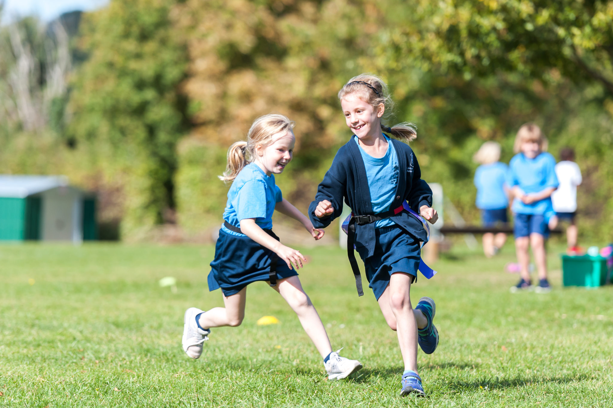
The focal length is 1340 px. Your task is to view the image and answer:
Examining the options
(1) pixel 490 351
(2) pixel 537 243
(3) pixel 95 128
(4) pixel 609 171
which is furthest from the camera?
(3) pixel 95 128

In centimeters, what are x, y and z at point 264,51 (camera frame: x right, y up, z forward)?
(-160, 585, 5128)

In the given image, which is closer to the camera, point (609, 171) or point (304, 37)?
point (609, 171)

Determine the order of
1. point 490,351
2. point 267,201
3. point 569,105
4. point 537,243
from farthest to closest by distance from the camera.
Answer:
point 569,105 → point 537,243 → point 490,351 → point 267,201

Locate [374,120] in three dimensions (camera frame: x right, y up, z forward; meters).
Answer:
(0.38, 0.47, 7.50)

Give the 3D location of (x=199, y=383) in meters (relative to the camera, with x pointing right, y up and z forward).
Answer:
(-0.60, -1.01, 7.56)

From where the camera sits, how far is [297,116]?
46437 millimetres

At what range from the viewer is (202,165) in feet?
160

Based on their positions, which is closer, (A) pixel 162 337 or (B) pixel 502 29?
(A) pixel 162 337

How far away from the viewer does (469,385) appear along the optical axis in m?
7.54

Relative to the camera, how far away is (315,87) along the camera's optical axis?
4478 cm

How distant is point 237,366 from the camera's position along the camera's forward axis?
28.6 feet

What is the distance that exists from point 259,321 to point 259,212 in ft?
16.2

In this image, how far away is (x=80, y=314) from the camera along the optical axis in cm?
1308

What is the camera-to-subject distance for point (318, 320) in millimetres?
7863

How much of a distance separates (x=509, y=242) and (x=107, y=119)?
27093 mm

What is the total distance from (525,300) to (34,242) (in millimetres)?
36211

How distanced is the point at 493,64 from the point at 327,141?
27.4m

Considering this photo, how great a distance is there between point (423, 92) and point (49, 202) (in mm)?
18284

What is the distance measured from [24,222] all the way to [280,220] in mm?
11399

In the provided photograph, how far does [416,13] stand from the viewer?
70.5 ft

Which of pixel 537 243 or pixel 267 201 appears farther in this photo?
pixel 537 243

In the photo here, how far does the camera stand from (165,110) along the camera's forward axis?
58562 mm
